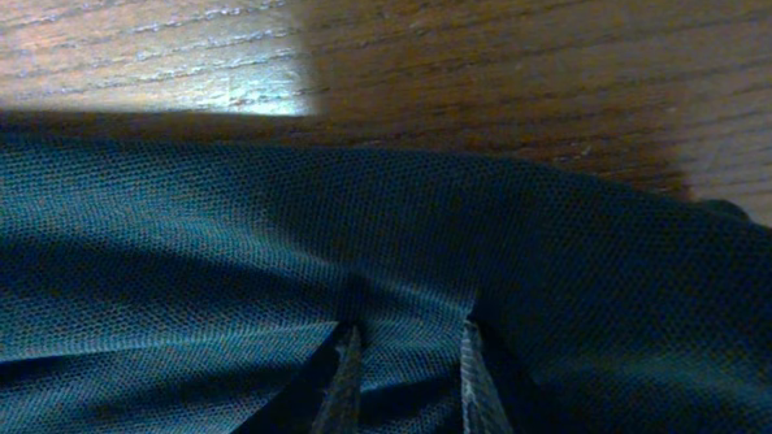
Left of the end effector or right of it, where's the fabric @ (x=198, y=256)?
left
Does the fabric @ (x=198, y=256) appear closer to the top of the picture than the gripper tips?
yes
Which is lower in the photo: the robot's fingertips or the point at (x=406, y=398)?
the point at (x=406, y=398)
